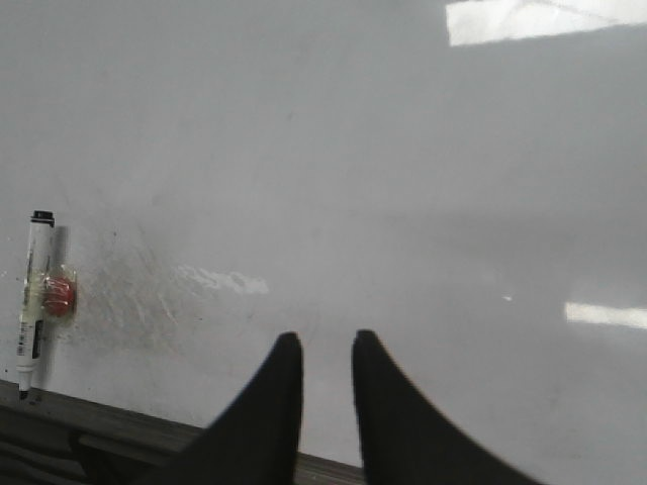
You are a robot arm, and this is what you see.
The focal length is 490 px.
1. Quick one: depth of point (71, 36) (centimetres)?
39.5
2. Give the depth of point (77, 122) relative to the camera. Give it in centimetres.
38.8
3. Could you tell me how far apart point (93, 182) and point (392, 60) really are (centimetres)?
24.2
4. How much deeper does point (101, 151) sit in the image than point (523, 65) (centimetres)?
11.6
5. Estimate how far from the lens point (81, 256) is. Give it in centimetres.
38.0
